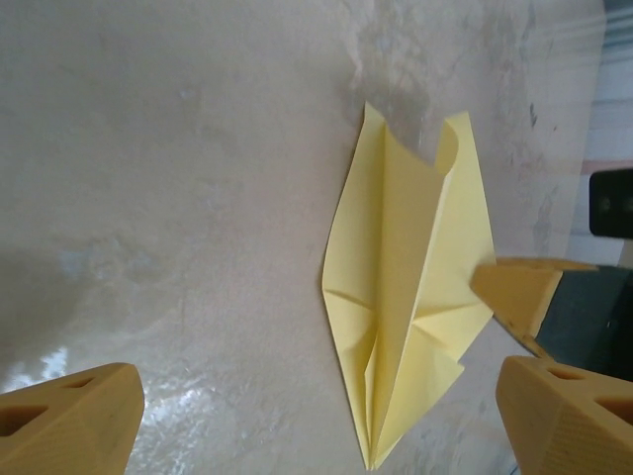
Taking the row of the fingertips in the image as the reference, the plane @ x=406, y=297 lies above it.
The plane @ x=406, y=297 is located 9.5 centimeters from the end effector's fingertips.
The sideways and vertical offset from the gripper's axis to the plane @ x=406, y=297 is 4.2 centimeters to the right and 3.3 centimeters down.
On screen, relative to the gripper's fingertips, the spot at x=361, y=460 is lower.
